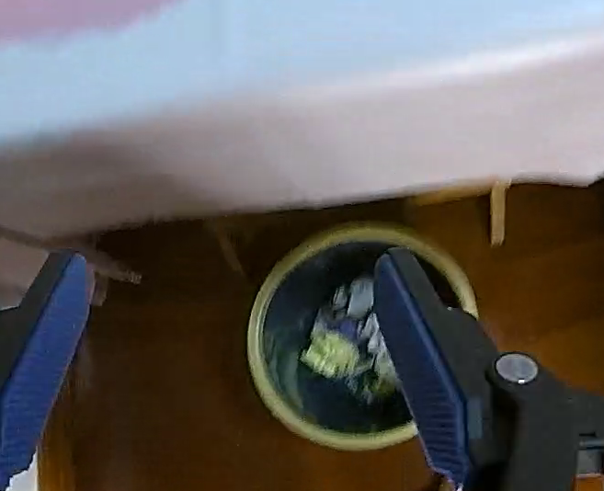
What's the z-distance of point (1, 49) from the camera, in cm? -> 24.8
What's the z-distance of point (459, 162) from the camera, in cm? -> 28.0
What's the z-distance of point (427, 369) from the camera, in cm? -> 8.9
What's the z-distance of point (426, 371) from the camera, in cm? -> 9.0
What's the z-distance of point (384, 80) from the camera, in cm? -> 20.6
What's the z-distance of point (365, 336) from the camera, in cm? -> 73.8
